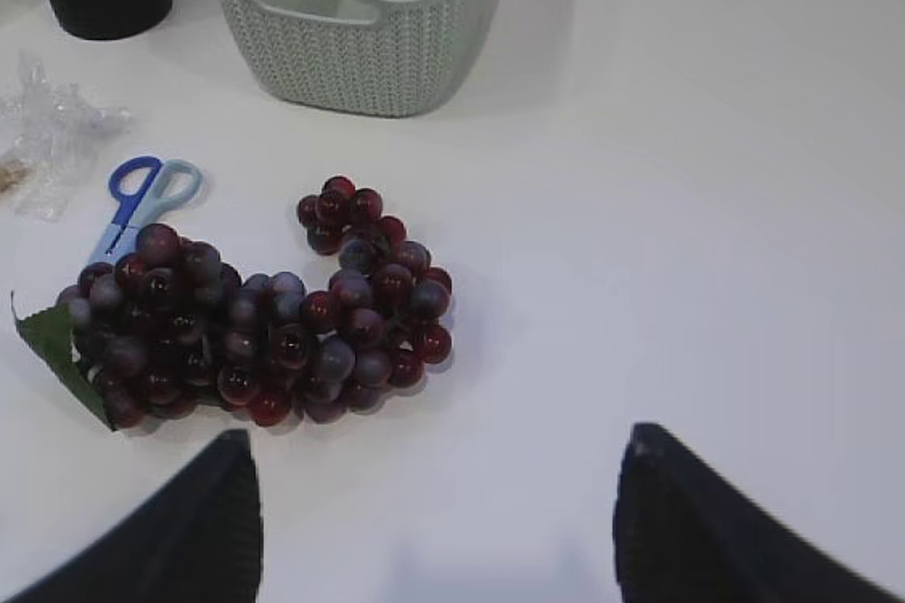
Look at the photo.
- Would the gripper still be short of the grape at (158, 245) after advancing 14 centimetres in the direction it points? Return a boolean.
= true
- how much further does the gripper need to advance to be level with the basket at (351, 20)
Measure in centimetres.
= 35.3
- How far laterally do the gripper fingers have to travel to be aligned with the basket at (351, 20) in centimetres?
= left: 3.8
- wrist cam says up or down from the gripper's centerline for the basket at (351, 20)?
= up
